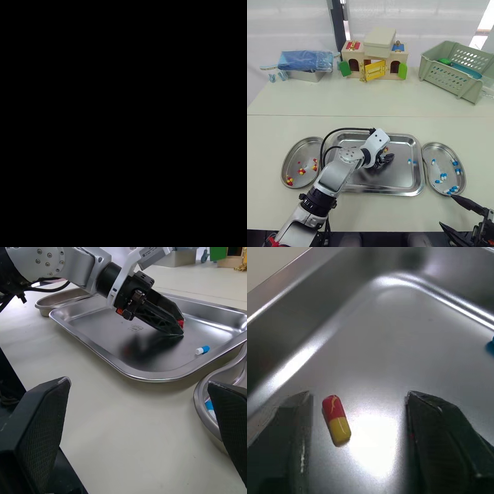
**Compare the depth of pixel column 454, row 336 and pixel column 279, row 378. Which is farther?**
The more distant is pixel column 454, row 336.

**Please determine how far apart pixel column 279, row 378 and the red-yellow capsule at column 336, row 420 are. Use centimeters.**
3.5 cm

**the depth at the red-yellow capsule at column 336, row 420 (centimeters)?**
Estimated at 9.2 cm.

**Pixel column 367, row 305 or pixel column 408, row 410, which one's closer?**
Pixel column 408, row 410, it seems.

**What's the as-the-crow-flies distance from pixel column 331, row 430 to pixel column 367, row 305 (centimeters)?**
Close to 7.2 cm.

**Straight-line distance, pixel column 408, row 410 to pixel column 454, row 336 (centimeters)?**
It comes to 4.8 cm.

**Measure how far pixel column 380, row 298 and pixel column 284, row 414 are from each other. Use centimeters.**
Straight line: 8.7 cm.

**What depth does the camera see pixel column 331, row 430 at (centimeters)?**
It's 9.3 cm away.

